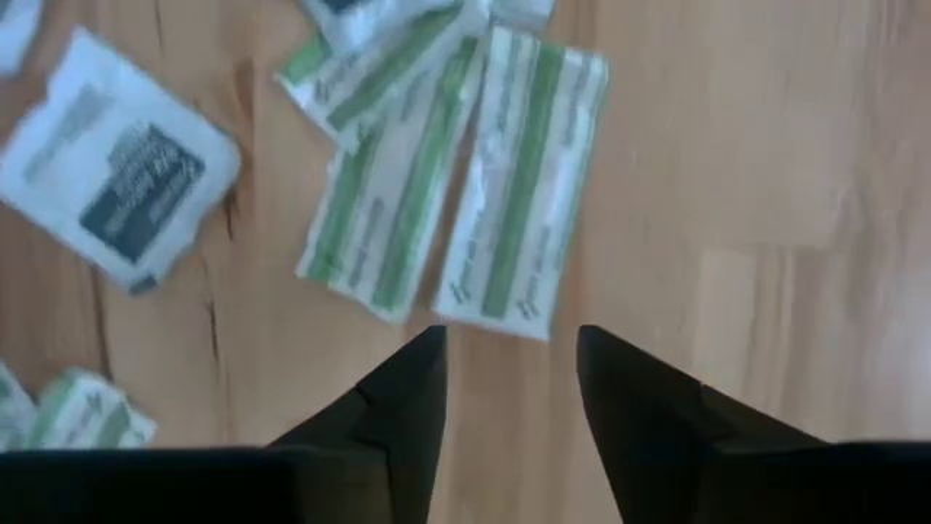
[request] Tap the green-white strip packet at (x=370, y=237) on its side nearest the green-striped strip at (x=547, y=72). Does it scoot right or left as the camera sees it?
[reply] Left
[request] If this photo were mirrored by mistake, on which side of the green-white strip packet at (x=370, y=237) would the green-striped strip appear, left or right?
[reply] Left
